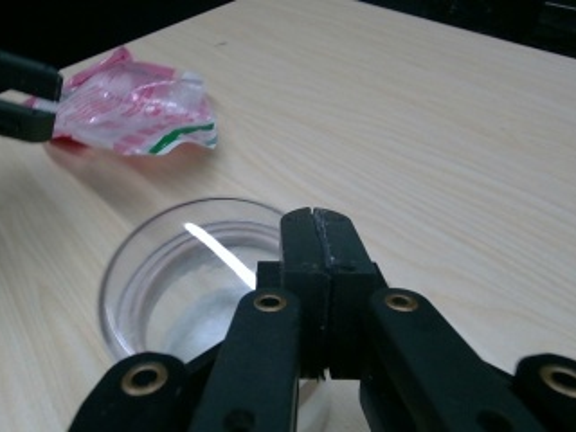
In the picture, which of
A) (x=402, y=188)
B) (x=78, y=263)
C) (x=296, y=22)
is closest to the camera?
(x=78, y=263)

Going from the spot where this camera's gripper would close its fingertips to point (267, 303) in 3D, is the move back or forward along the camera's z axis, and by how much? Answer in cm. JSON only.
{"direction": "back", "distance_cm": 3.7}

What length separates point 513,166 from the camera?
0.31 meters

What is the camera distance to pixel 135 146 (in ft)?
0.95

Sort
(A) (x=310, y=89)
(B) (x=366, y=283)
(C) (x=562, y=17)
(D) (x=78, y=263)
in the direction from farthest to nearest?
1. (C) (x=562, y=17)
2. (A) (x=310, y=89)
3. (D) (x=78, y=263)
4. (B) (x=366, y=283)

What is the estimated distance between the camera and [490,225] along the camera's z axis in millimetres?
274

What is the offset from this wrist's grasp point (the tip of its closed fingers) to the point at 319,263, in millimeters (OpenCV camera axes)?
(1, 2, -27)

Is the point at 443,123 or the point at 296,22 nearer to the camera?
the point at 443,123

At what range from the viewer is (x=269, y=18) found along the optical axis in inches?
21.25

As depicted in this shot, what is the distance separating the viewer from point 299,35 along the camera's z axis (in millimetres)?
498

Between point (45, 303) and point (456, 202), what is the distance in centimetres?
29.3

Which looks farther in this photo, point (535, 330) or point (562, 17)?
point (562, 17)

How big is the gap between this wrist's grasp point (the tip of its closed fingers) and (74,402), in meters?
0.18

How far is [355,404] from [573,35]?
211.4 centimetres

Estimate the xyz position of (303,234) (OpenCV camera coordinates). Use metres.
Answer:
(0.004, 0.005, 0.102)

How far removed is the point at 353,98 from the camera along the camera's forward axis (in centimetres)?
39.2

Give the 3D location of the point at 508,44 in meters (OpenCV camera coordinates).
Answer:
(0.254, -0.198, 0.453)

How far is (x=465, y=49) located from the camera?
448mm

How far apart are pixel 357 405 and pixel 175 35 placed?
510mm

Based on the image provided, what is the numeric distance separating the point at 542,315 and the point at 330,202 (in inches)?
5.92

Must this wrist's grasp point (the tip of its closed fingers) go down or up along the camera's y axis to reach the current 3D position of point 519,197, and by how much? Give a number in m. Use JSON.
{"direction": "up", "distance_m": 0.022}

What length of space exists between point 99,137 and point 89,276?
112mm

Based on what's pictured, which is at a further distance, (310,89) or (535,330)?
(310,89)

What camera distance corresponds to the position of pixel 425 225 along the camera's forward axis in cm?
27.6

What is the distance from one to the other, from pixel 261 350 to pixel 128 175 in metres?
0.31

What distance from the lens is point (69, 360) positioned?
22.2 centimetres

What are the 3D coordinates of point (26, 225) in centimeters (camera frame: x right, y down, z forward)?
(-20.4, 0.8, 29.8)
